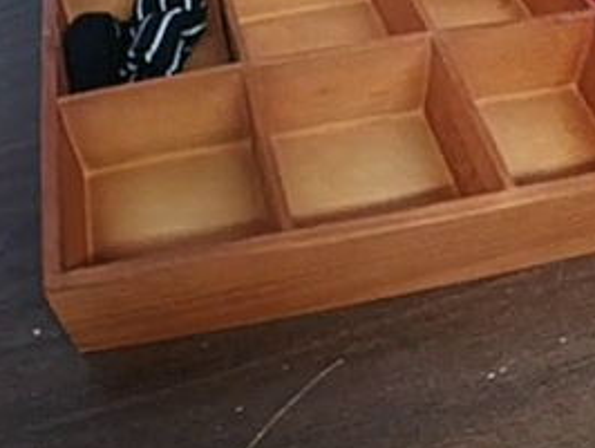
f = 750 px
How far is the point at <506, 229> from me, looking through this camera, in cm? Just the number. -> 27.8
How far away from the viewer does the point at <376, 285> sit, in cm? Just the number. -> 28.8
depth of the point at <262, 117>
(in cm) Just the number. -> 31.7
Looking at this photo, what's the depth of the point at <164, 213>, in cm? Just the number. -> 31.7
